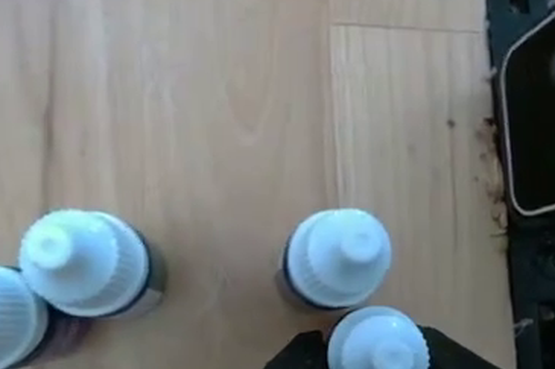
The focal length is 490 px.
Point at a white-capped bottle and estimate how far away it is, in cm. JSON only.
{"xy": [91, 266], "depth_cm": 7.2}
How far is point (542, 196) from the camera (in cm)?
10.9
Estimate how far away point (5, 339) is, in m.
0.07
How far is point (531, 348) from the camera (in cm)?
12.7
